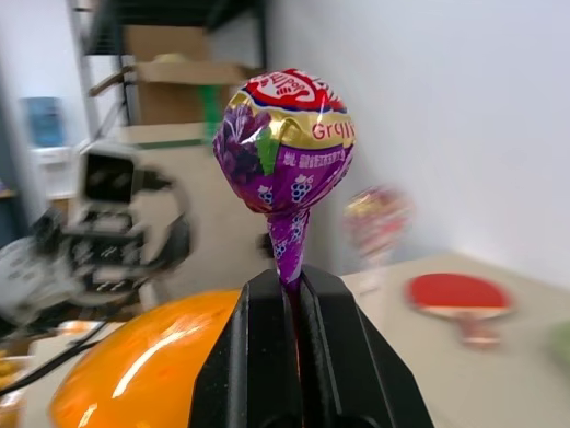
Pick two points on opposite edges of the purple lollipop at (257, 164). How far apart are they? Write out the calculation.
Actual size ~ 2.8 cm
Edges: (212, 145), (327, 194)
Size in pixels = sqrt((327 - 212)**2 + (194 - 145)**2) = 125 px
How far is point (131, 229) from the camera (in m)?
0.331
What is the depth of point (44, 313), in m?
0.341
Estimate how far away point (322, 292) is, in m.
0.082
